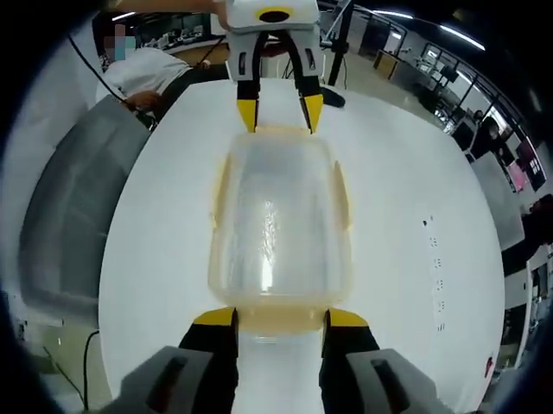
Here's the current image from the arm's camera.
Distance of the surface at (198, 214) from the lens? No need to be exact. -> From the viewpoint of this photo, the surface at (198, 214) is 25cm away.
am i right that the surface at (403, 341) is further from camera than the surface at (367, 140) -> no
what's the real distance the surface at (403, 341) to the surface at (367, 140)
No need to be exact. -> From the surface at (403, 341) to the surface at (367, 140) it is 41cm.
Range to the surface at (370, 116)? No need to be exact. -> From the lens, the surface at (370, 116) is about 41cm away.
